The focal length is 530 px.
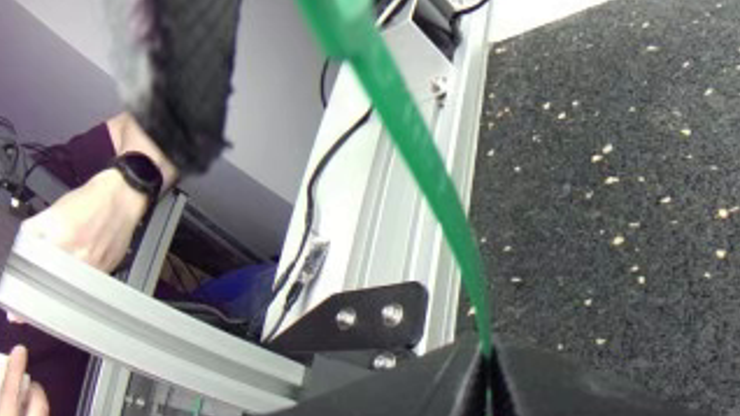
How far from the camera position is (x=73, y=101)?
126.4 centimetres

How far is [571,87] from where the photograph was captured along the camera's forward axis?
330 millimetres

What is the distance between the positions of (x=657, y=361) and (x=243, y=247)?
160.0 cm

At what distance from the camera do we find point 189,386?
208mm

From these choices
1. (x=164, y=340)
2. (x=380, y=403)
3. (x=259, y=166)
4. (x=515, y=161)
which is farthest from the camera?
(x=259, y=166)

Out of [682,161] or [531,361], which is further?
[682,161]

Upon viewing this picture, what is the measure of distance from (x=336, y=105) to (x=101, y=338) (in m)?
0.444

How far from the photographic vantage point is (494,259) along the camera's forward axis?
0.306 meters

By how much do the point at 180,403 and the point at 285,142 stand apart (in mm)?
1254

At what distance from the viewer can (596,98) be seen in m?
0.308

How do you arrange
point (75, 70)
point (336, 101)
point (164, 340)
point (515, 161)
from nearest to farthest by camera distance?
point (164, 340) < point (515, 161) < point (336, 101) < point (75, 70)

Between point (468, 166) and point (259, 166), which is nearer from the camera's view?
point (468, 166)

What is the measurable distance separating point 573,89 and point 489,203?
0.096 metres

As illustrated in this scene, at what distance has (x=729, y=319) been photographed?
0.619ft

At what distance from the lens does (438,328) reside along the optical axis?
295 millimetres

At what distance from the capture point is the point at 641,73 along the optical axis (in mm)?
291

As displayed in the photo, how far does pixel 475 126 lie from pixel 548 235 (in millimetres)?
119

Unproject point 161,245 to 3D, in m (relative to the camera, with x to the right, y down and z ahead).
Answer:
(-0.266, 0.046, 0.633)

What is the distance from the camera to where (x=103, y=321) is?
193 mm

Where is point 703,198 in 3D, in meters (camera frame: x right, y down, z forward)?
(0.164, -0.005, 0.224)

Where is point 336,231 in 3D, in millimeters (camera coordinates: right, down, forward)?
(-30, 20, 463)

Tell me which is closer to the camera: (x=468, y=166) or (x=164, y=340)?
(x=164, y=340)

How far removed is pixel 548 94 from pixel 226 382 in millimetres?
271
